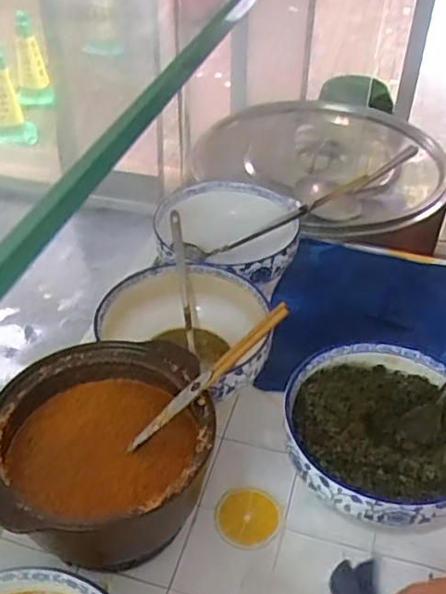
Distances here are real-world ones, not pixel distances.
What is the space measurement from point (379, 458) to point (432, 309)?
380mm

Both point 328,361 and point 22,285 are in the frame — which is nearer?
point 328,361

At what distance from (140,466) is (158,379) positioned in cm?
10.2

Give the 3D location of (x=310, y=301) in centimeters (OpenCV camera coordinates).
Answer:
(13.9, 0.8, 98.8)

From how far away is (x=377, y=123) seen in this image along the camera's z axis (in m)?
1.41

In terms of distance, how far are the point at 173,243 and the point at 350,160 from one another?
1.646 feet

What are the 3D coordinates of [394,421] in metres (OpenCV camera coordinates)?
(0.206, 0.150, 0.746)

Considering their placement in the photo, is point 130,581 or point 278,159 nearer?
point 130,581

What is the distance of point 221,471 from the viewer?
0.73 meters

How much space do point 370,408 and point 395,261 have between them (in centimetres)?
37.1

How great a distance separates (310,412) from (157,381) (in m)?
0.18

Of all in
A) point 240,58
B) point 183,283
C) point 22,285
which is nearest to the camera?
point 183,283

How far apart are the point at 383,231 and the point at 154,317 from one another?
0.45m

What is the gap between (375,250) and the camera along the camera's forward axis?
1.04 meters

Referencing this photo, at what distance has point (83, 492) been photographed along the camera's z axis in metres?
0.62

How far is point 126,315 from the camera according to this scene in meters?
0.93

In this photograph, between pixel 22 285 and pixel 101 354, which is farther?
pixel 22 285

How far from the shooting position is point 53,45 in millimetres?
2525

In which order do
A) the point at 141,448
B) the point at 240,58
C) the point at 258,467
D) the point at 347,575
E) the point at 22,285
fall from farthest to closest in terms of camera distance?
the point at 22,285
the point at 240,58
the point at 258,467
the point at 141,448
the point at 347,575

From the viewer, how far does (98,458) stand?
25.54 inches

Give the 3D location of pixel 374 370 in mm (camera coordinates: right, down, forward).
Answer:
(191, 94, 785)

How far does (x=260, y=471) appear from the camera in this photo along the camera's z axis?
0.74 metres

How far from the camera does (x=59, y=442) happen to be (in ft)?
2.16
